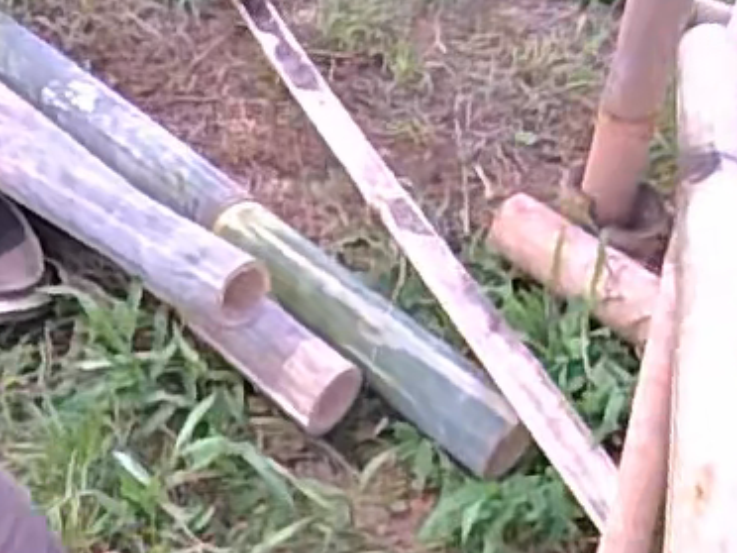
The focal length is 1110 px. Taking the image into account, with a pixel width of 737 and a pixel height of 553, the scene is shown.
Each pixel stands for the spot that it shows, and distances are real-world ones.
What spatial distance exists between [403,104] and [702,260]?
48.9 cm

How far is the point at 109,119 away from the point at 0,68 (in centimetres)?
16.7

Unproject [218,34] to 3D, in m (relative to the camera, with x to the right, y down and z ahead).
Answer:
(-0.180, -0.292, 1.324)

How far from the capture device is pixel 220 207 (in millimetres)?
988

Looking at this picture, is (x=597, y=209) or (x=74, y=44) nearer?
(x=597, y=209)

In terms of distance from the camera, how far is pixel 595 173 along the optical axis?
0.969 metres

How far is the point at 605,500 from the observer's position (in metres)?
0.733

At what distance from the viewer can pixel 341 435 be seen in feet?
2.902

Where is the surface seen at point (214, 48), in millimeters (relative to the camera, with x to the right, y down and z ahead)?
(-180, -267, 1285)

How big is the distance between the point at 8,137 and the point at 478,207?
446mm

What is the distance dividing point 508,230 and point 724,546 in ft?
1.345

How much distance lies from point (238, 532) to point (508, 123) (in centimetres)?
60.4

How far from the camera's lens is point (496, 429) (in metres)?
0.815

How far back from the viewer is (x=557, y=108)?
126.4 cm

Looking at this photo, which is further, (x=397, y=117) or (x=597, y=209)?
(x=397, y=117)

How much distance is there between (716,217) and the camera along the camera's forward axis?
2.944ft

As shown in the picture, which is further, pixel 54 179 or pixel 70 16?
pixel 70 16

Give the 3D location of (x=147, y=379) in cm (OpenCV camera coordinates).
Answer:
(-17.7, 8.2, 88.4)

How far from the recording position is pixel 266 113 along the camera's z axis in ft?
3.893

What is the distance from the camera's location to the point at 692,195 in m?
0.926

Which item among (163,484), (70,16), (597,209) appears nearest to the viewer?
(163,484)

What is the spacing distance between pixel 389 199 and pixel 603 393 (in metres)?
0.290

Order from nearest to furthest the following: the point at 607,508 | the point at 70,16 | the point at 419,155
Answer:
1. the point at 607,508
2. the point at 419,155
3. the point at 70,16
